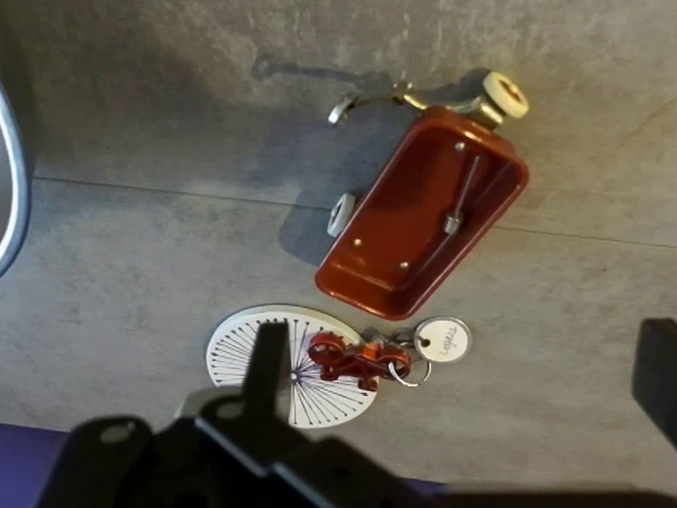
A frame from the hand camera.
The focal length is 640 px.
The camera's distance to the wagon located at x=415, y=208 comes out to 0.275 m.
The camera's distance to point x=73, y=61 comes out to 0.282 m.
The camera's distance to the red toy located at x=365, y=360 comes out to 0.356 m.
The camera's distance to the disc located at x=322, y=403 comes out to 0.401 m.
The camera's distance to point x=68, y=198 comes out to 0.331 m.
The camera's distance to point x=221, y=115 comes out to 0.289 m.
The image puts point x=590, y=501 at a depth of 0.092 m.
